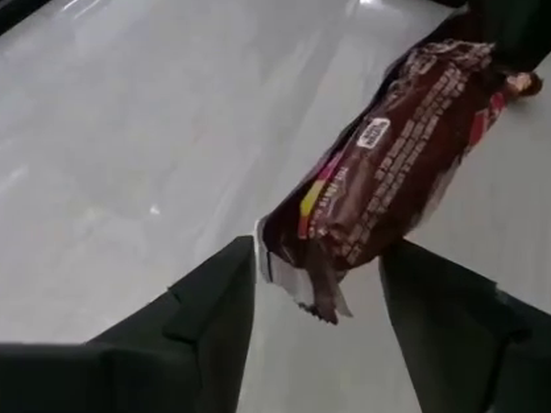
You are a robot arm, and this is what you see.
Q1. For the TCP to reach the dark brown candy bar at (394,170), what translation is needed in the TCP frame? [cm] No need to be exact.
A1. I'd say 1 cm right, 3 cm up and 1 cm back.

